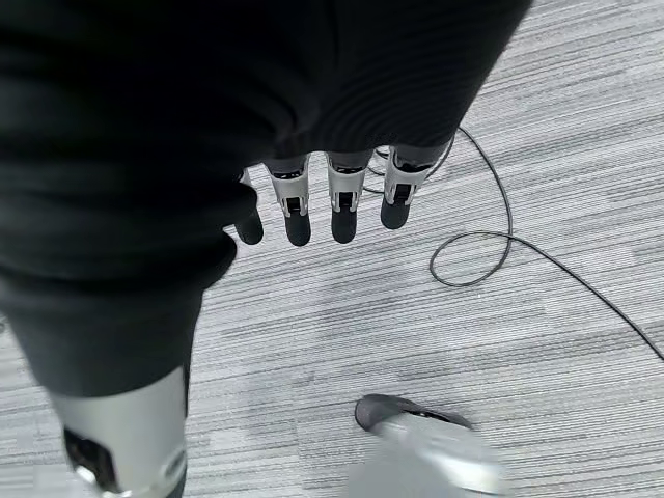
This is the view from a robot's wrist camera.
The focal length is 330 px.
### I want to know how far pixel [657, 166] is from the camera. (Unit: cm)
57.7 cm

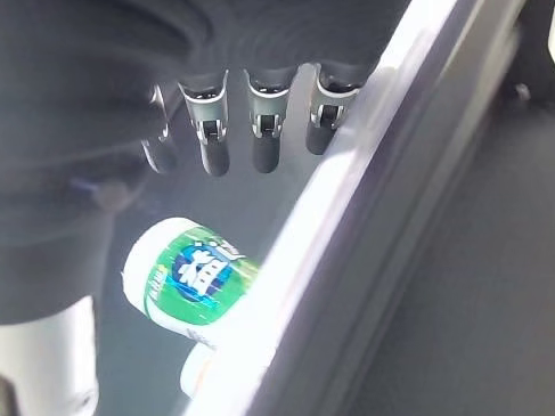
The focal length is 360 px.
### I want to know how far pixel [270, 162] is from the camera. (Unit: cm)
17.9 cm

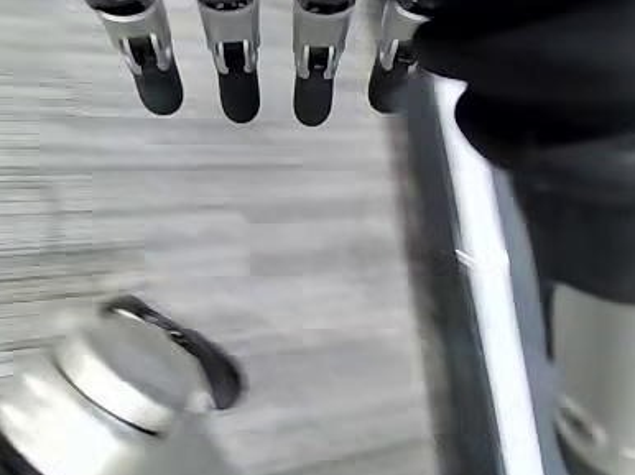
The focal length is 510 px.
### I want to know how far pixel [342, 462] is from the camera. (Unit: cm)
67.0 cm

